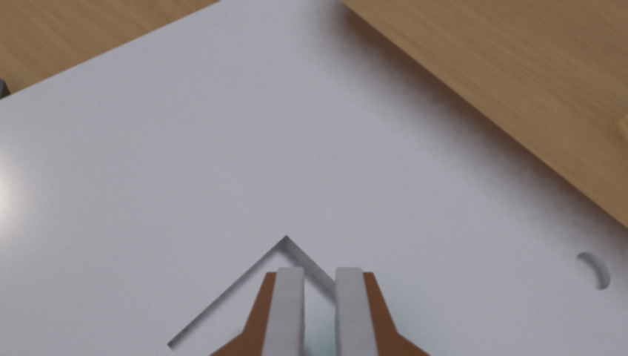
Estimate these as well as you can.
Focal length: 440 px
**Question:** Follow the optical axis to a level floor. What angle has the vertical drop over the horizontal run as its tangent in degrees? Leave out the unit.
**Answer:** 56

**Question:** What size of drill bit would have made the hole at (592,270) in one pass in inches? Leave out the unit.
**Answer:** 0.6

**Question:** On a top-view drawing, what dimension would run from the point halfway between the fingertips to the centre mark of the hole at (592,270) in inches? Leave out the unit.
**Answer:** 4.3

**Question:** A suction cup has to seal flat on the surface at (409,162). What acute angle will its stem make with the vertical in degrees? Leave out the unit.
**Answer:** 0

